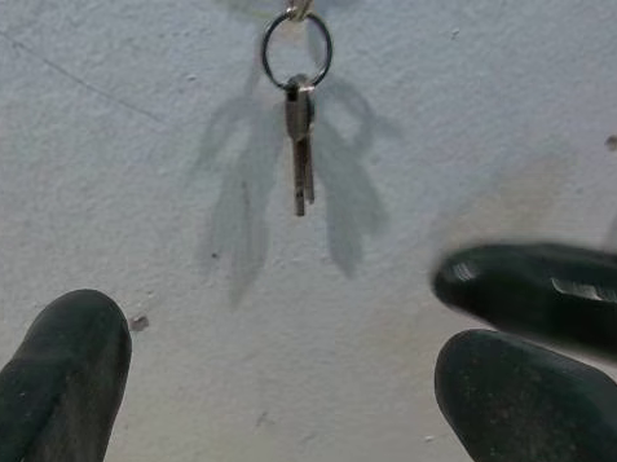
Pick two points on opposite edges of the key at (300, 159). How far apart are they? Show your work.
Actual size: about 5.3 cm
Opposite edges: (300, 75), (300, 216)
Apparent size = 216 - 75 = 141 px
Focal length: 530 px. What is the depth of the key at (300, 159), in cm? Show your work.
Distance from the camera = focal length * actual size / apparent size = 530 * 5.3 / 141 = 19.9 cm
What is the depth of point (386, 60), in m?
0.196
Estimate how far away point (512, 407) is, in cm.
8.1
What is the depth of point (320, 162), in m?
0.206
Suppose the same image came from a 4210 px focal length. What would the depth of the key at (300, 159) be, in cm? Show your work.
Distance from the camera = focal length * actual size / apparent size = 4210 * 5.3 / 141 = 158.2 cm
